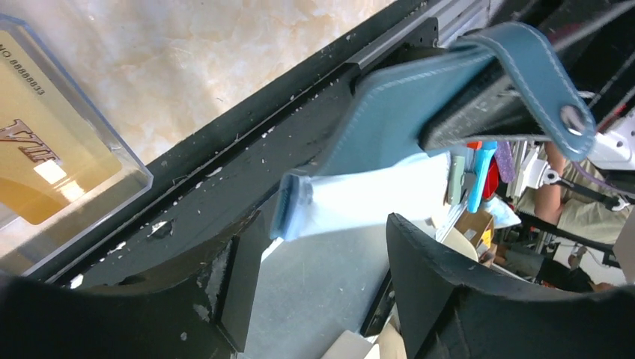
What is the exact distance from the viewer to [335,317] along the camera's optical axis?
528 millimetres

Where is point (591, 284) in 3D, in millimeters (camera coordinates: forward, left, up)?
(3764, -3168, -1236)

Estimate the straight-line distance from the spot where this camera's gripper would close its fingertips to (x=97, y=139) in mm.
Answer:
142

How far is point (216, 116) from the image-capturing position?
10.51 inches

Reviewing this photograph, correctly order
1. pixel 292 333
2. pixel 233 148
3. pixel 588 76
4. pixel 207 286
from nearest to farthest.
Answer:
1. pixel 207 286
2. pixel 588 76
3. pixel 233 148
4. pixel 292 333

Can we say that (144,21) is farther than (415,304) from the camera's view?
Yes

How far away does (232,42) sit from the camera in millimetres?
257

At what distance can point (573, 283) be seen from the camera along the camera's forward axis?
150.84 inches

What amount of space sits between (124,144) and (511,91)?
23.1 cm

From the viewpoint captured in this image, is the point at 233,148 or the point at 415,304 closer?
the point at 415,304

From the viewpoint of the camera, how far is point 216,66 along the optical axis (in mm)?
253

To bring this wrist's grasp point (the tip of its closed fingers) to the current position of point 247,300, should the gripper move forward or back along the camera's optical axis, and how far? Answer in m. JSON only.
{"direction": "back", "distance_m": 0.028}

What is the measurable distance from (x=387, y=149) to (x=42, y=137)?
176 mm

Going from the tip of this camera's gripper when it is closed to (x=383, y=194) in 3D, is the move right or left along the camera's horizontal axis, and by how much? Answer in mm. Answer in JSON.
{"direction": "right", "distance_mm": 32}

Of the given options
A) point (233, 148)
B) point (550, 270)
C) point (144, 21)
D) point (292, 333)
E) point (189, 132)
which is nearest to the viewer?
point (144, 21)

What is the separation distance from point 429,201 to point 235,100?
0.587 feet

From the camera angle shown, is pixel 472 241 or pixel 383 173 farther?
pixel 472 241

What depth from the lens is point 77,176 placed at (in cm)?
18.3

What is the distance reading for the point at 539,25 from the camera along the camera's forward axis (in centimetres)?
11.9

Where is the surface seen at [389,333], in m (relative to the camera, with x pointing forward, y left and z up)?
(0.757, -0.157, -0.361)

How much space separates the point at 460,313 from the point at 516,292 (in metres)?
0.012

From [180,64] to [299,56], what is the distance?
0.118 meters

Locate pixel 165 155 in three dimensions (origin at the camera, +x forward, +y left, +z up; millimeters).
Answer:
(263, 129, 19)

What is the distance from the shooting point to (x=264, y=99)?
320 mm

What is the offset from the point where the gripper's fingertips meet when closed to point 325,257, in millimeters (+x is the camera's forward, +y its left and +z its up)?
(303, -4, -90)

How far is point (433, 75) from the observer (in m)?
0.101

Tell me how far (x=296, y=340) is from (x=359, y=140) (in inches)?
16.95
